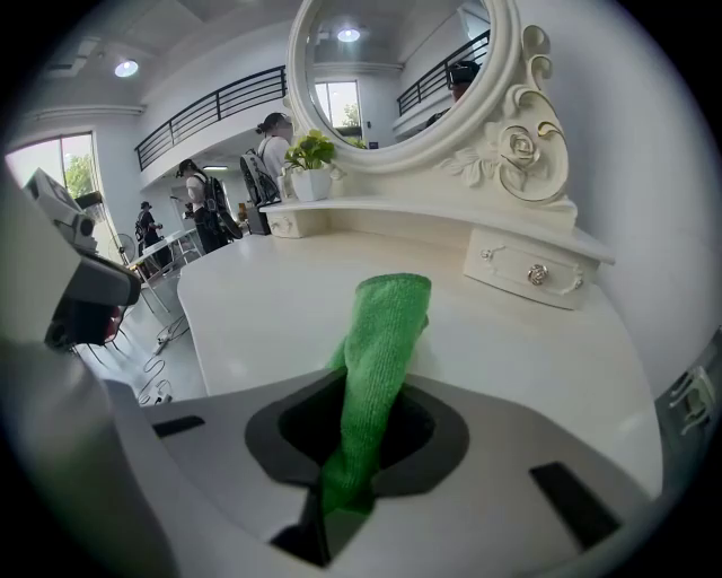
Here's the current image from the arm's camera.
In camera coordinates, the green cloth located at 381,338 has a depth of 8 centimetres.
From the lens, the point at 240,244 is about 48 centimetres away.
The point at 296,148 sits 29 centimetres from the camera.
Of the point at 318,251 and the point at 503,326, nearest the camera position is the point at 503,326.
The camera is separated from the point at 429,194 by 29 centimetres.
